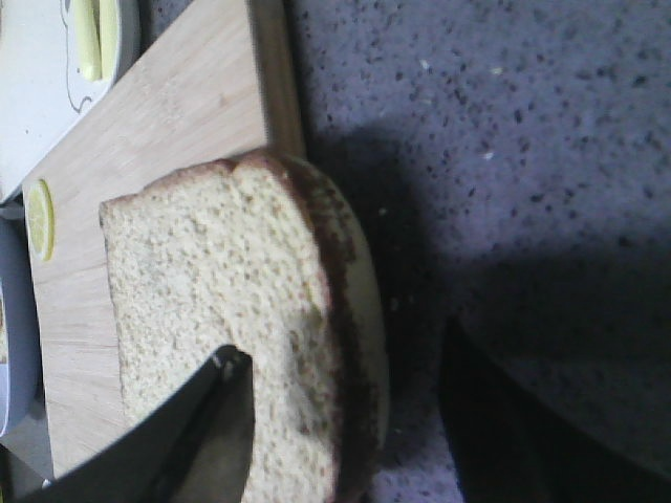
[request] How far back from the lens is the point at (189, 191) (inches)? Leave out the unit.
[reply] 6.7
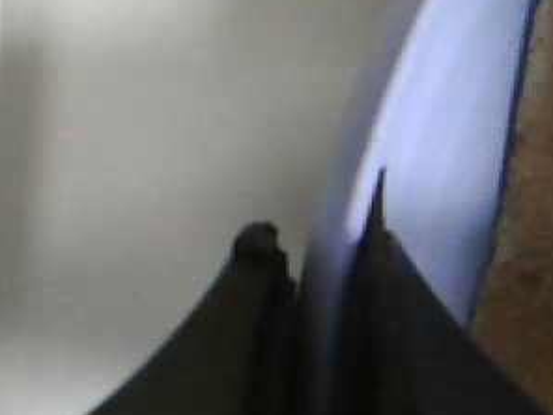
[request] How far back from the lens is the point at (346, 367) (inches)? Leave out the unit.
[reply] 4.2
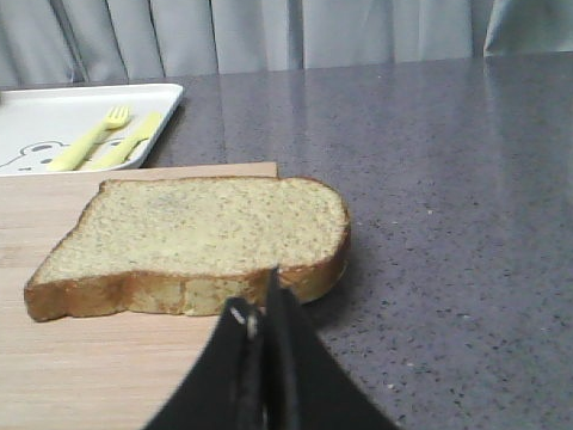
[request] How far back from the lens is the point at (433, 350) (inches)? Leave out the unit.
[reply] 10.0
